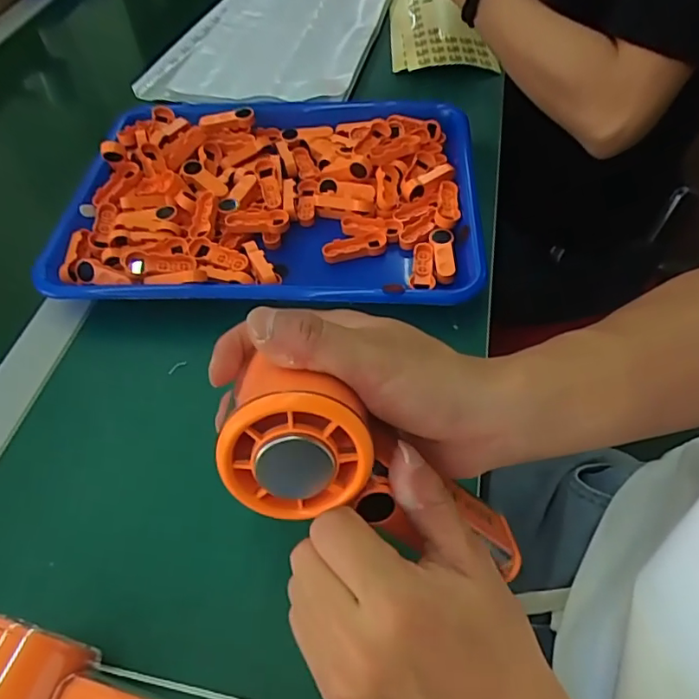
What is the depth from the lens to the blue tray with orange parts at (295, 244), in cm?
45.3
